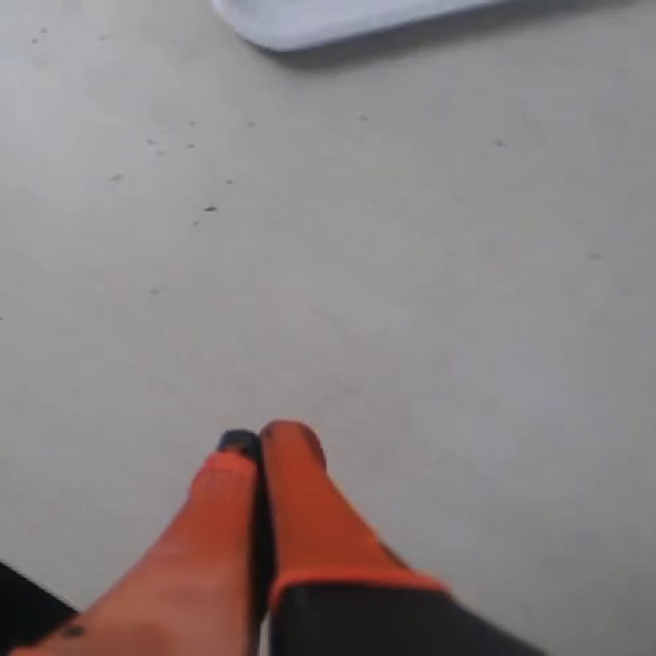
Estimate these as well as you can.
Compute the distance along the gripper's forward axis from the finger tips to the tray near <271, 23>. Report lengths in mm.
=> 175mm
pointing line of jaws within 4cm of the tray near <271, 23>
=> no
